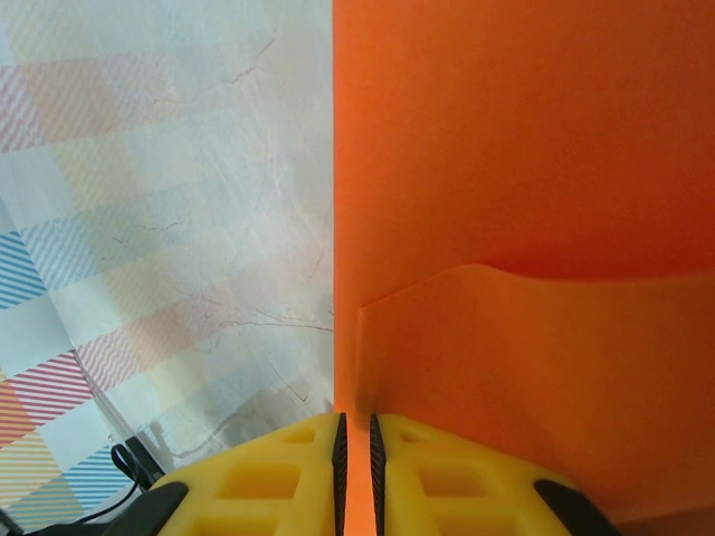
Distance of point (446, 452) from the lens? I'd say 7.1 centimetres.
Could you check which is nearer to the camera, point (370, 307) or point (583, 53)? That's point (583, 53).
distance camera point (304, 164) Depth: 7.8 centimetres.
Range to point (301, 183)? Looks like 8.2 centimetres.
